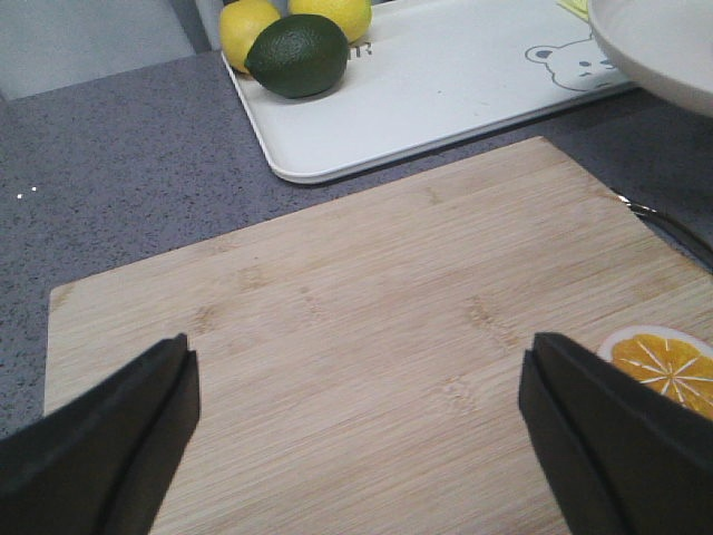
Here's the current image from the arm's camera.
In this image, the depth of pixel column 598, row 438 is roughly 0.087 m.
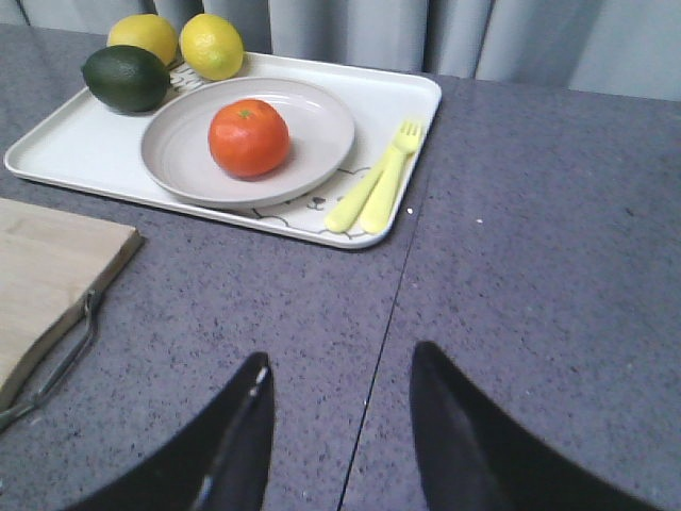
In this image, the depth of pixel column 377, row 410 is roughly 0.323 m.
